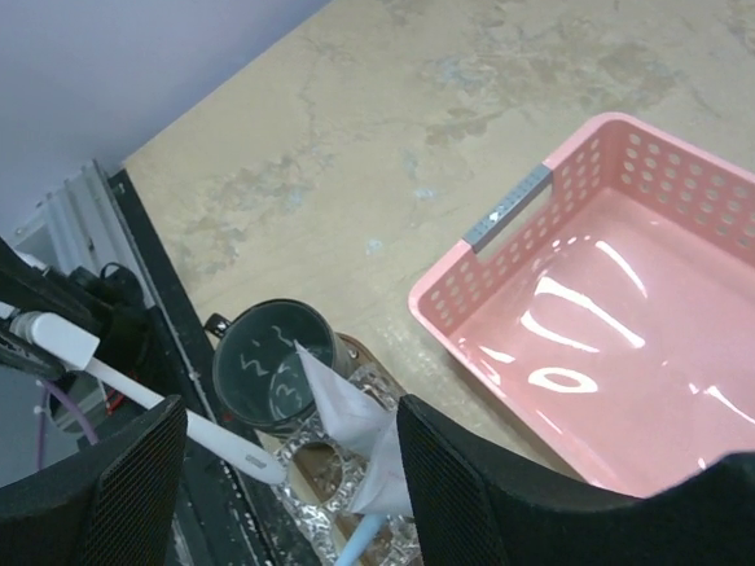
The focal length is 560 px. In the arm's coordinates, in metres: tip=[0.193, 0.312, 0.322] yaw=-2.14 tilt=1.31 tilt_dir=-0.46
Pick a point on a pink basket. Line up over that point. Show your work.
Pink basket: pixel (644, 319)
Going straight down, the gripper lands at: (464, 526)
Error right in the picture ≈ 0.151 m
Error up in the picture ≈ 0.128 m
Picture right, in the arm's axes = (cos(yaw), sin(yaw)) = (cos(-2.14), sin(-2.14)) = (-0.539, -0.842)
Picture up, in the arm's axes = (-sin(yaw), cos(yaw)) = (0.842, -0.539)
Move = error right * picture right + error up * picture up = 0.151 * (-0.539, -0.842) + 0.128 * (0.842, -0.539) = (0.026, -0.196) m
New position = tip + move = (0.193, 0.312) + (0.026, -0.196) = (0.219, 0.116) m
Distance to move = sqrt(0.026^2 + (-0.196)^2) = 0.198 m
Already lined up (within 0.02 m)? 0.198 >= 0.02, so no
